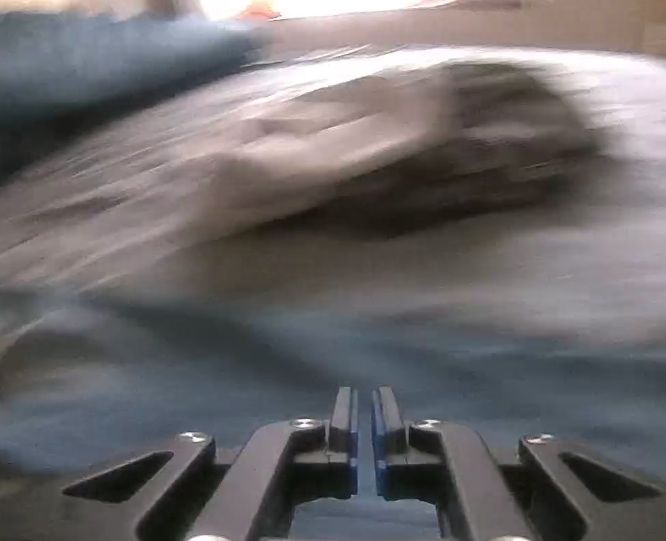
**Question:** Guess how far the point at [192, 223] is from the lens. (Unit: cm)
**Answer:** 40.3

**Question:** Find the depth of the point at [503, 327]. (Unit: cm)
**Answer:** 25.2

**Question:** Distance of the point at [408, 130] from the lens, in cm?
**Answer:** 37.9

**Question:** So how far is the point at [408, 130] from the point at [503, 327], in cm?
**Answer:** 18.9

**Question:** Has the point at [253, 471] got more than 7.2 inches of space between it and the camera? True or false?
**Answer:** False.

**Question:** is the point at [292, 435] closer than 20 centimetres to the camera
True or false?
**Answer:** True.

